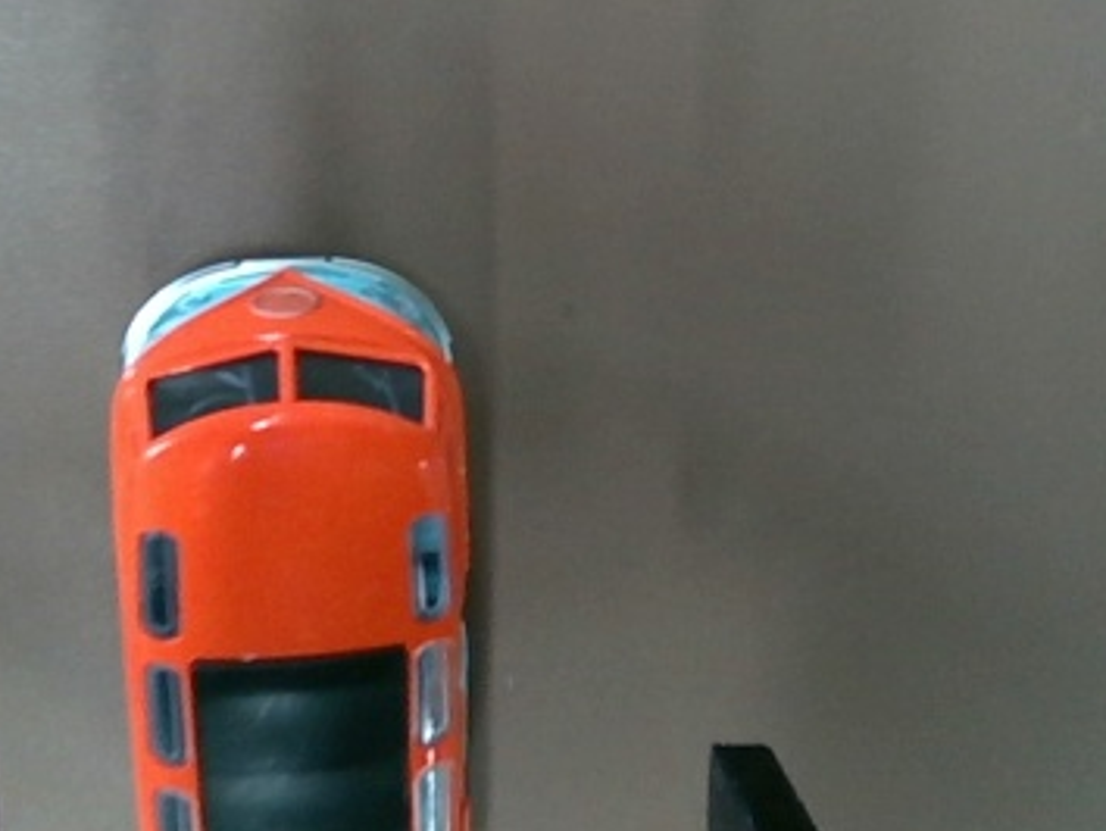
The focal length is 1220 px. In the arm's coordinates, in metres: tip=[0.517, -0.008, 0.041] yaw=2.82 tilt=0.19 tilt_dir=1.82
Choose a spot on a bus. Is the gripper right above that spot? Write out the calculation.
Bus: pixel (292, 629)
Where the gripper would land: (355, 768)
Error right in the picture ≈ -0.008 m
Error up in the picture ≈ 0.024 m
Picture right, in the arm's axes = (cos(yaw), sin(yaw)) = (cos(2.82), sin(2.82)) = (-0.949, 0.316)
Picture up, in the arm's axes = (-sin(yaw), cos(yaw)) = (-0.316, -0.949)
Move = error right · picture right + error up · picture up = -0.008 · (-0.949, 0.316) + 0.024 · (-0.316, -0.949) = (0.000, -0.025) m
Target = tip + move = (0.517, -0.008) + (0.000, -0.025) = (0.517, -0.033) m
Length of the move = √(0.000² + (-0.025)²) = 0.025 m
Lined up (within 0.02 m)? 0.025 ≥ 0.02, so no
